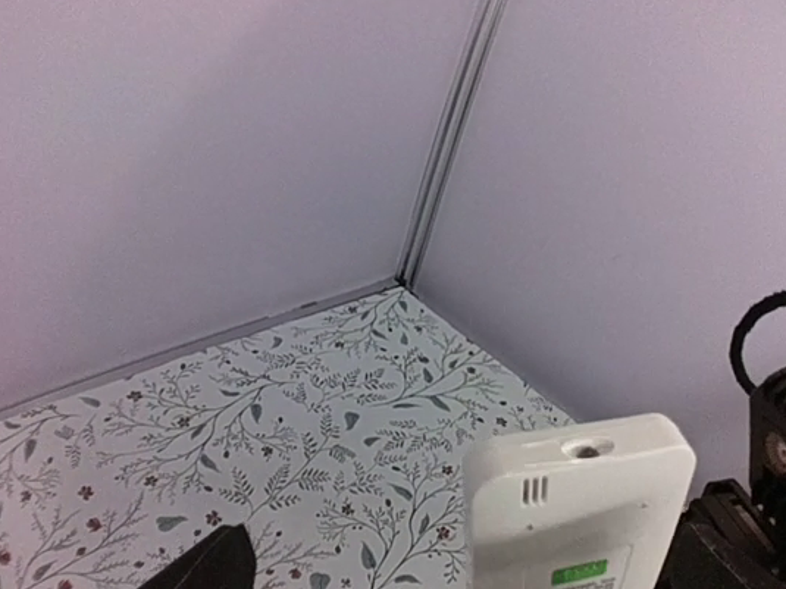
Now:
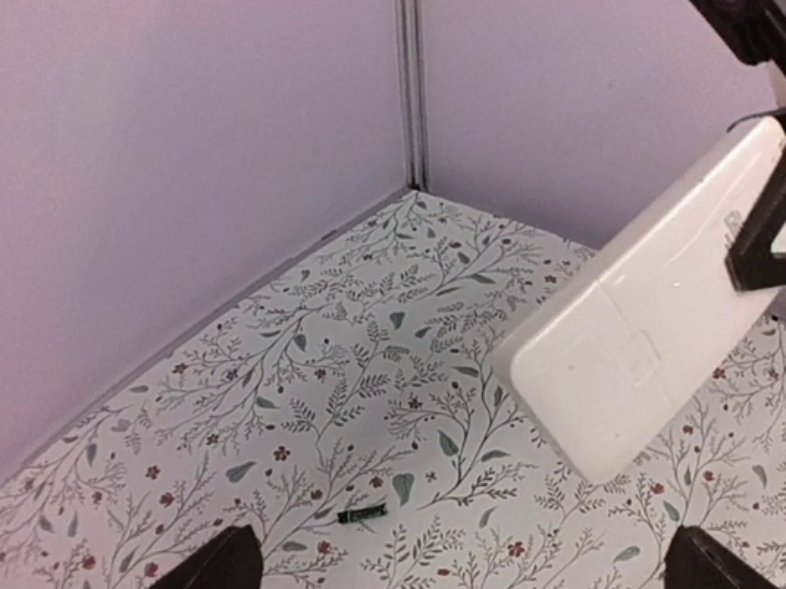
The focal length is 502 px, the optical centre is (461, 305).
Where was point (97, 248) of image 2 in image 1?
[92, 257]
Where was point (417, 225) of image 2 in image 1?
[394, 326]
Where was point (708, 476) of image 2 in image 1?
out of view
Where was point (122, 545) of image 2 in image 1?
[41, 553]
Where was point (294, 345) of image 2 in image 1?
[249, 413]
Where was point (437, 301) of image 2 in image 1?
[392, 413]
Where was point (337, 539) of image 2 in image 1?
out of view
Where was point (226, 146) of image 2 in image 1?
[244, 199]
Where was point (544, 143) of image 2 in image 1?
[535, 288]
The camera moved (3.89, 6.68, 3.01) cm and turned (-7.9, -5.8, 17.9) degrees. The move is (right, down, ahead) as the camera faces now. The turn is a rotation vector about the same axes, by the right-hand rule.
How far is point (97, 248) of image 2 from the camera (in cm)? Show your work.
Same point in image 1: (92, 257)
Lens distortion: too large to triangulate
Depth ≈ 45.6 cm
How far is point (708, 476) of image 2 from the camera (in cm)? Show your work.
Same point in image 1: out of view, so can't triangulate
Depth ≈ 42.0 cm
